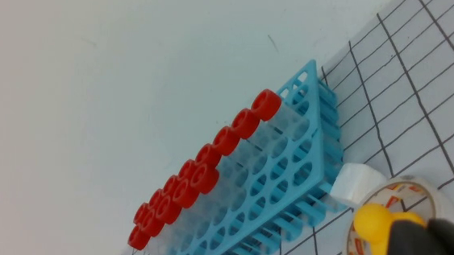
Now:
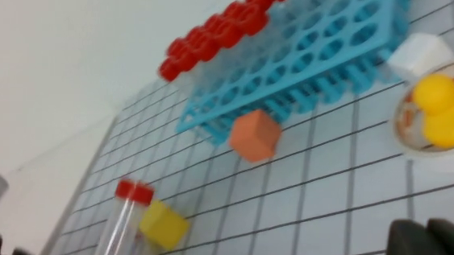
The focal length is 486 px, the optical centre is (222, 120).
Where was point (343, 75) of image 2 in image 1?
[297, 210]
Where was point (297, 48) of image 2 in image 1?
[252, 193]
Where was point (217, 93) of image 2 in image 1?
[188, 250]
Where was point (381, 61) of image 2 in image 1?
[325, 193]
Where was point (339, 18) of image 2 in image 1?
[282, 159]
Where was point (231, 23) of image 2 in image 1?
[187, 184]
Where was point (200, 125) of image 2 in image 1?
out of view
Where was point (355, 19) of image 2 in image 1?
[294, 159]
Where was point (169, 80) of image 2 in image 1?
[140, 249]
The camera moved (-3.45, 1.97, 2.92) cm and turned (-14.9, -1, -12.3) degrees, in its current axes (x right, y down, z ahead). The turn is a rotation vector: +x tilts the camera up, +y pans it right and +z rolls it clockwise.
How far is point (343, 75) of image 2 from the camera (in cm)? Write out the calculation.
Match in image 1: (297, 210)
Lens distortion: small
Corrected for the turn = (297, 210) rotated by (14.9, 1, 12.3) degrees = (297, 98)
Disparity in x = 297 − 343 = -46 px
Pixels from centre = 297 − 222 = 75 px
Depth = (focal length × move right − pixels from centre × move ahead) / disparity = (486 × (-3.45) − 75 × 2.92) / (-46) = (-1676.7 − 219) / (-46) = -1895.7 / (-46) = 41.2 cm
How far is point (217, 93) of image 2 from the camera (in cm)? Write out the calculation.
Match in image 1: (188, 250)
Lens distortion: small
Corrected for the turn = (188, 250) rotated by (14.9, 1, 12.3) degrees = (185, 113)
Disparity in x = 185 − 217 = -32 px
Pixels from centre = 185 − 222 = -37 px
Depth = (focal length × move right − pixels from centre × move ahead) / disparity = (486 × (-3.45) − (-37) × 2.92) / (-32) = (-1676.7 − (-108.04)) / (-32) = -1568.66 / (-32) = 49.0 cm
